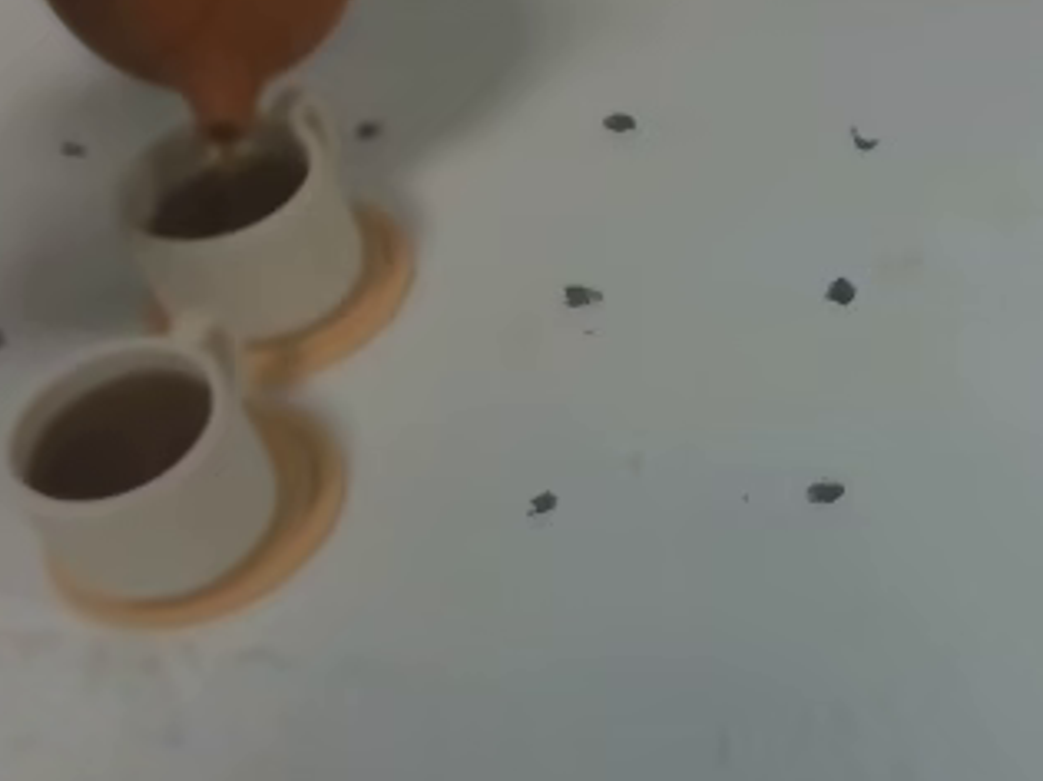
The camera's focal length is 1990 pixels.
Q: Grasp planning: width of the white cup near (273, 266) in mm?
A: Around 56 mm.
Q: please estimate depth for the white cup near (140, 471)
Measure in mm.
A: Around 487 mm.
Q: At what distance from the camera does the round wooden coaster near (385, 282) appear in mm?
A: Around 549 mm.
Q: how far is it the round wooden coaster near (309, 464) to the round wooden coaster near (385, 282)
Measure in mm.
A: Around 68 mm.
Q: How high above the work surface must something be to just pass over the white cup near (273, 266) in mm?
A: Around 46 mm.
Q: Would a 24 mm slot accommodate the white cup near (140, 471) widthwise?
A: No.
